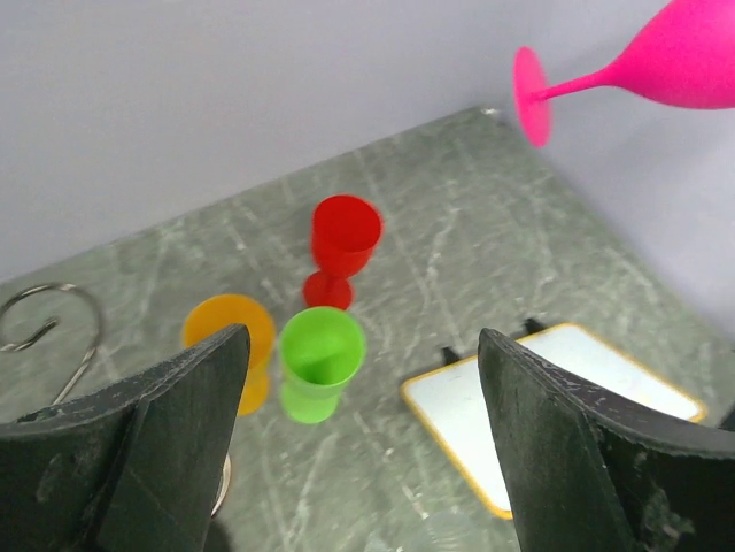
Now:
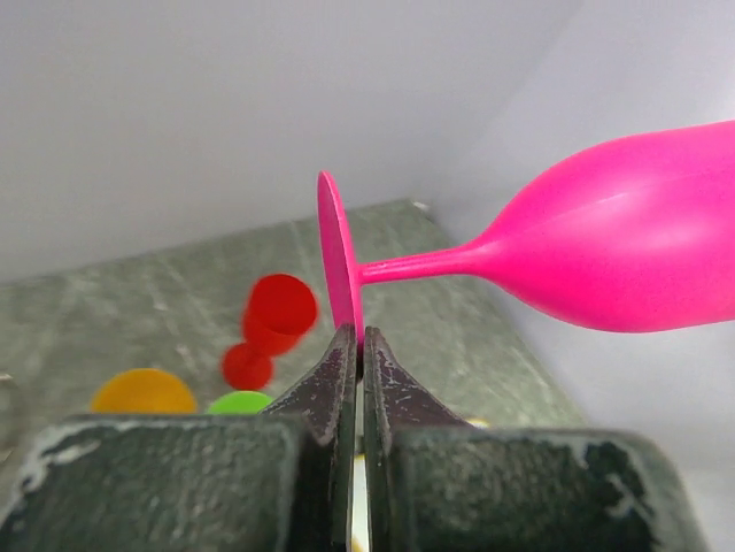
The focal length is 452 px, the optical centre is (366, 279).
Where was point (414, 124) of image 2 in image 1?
[467, 17]
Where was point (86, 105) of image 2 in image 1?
[134, 58]
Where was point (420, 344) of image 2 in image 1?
[501, 254]
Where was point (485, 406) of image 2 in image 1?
[577, 311]
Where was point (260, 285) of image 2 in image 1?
[321, 207]
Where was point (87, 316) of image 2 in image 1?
[180, 262]
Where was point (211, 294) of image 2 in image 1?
[286, 230]
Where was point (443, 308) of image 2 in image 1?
[524, 216]
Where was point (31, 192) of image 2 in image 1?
[110, 153]
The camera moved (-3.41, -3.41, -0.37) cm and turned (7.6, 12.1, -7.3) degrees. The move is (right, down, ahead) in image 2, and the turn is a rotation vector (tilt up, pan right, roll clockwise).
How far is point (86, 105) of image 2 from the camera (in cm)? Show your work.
Same point in image 1: (134, 58)
Lens distortion: small
Corrected for the turn = (134, 58) rotated by (-7.6, -12.1, 7.3) degrees = (48, 69)
Shift in x = 48 - 86 = -38 px
Pixels from centre = 48 - 366 = -318 px
Depth = (focal length · move right - pixels from centre · move ahead) / shift = (452 · (-3.41) - (-318) · (-0.37)) / (-38) = (-1541.32 - 117.66) / (-38) = -1658.98 / (-38) = 43.7 cm
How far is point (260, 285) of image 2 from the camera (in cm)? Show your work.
Same point in image 1: (321, 207)
Lens distortion: small
Corrected for the turn = (321, 207) rotated by (-7.6, -12.1, 7.3) degrees = (229, 254)
Shift in x = 229 - 260 = -31 px
Pixels from centre = 229 - 366 = -137 px
Depth = (focal length · move right - pixels from centre · move ahead) / shift = (452 · (-3.41) - (-137) · (-0.37)) / (-31) = (-1541.32 - 50.69) / (-31) = -1592.01 / (-31) = 51.4 cm
